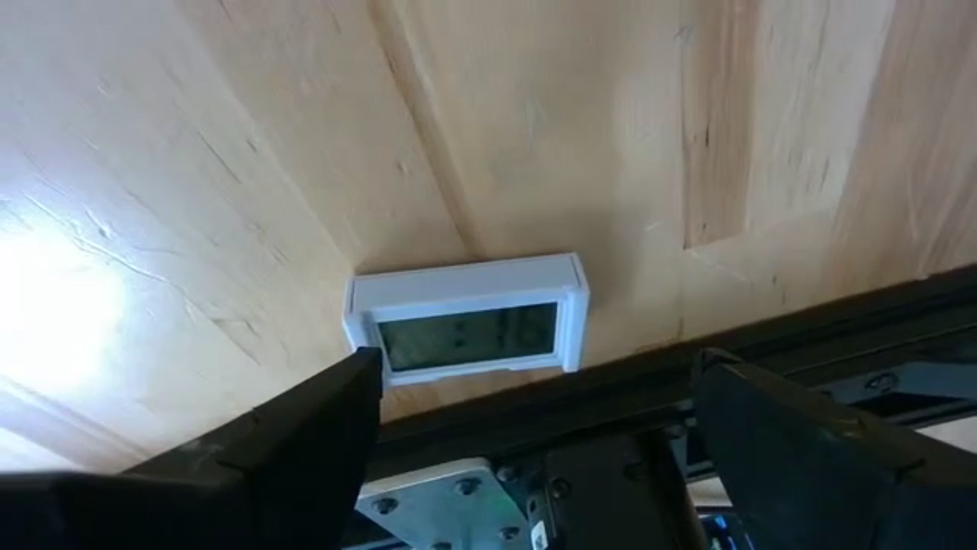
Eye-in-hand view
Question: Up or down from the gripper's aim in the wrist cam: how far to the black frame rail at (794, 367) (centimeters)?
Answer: down by 2.5 centimeters

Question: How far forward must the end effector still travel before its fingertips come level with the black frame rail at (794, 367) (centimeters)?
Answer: about 4.3 centimeters

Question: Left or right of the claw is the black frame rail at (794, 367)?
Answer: right

